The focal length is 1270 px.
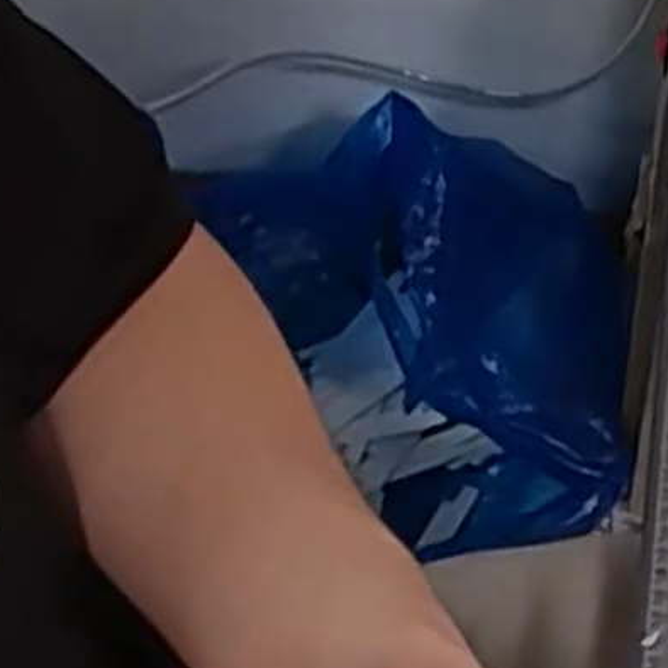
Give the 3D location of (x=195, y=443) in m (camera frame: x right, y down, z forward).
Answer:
(-0.040, 0.032, 0.382)

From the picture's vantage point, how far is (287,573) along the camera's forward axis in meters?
0.356

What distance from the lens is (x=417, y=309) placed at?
43.12 inches

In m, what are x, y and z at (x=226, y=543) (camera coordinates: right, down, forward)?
(-0.029, 0.059, 0.367)

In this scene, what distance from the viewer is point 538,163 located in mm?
1324

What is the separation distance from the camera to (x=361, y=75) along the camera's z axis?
1.232 metres

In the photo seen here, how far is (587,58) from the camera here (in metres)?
1.169

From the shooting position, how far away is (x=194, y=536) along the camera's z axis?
1.216 feet

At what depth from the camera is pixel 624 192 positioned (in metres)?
1.330

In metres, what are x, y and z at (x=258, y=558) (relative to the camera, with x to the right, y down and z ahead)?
(-0.020, 0.062, 0.361)

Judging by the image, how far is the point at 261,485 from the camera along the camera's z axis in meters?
0.376

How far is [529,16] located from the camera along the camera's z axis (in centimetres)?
116.5
